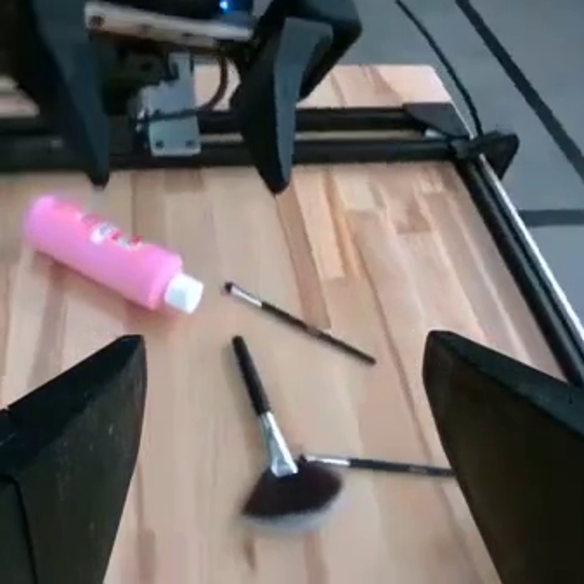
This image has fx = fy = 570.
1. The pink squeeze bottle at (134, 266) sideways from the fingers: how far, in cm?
left by 10 cm
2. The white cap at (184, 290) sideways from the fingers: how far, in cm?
left by 6 cm
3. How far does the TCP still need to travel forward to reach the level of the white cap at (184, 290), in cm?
32 cm
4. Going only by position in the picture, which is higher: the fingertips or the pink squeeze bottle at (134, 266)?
the pink squeeze bottle at (134, 266)
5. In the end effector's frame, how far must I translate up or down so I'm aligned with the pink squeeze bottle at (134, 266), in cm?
down by 10 cm
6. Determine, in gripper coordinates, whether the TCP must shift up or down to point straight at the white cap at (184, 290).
down
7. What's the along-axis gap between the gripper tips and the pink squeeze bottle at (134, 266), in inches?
13 in
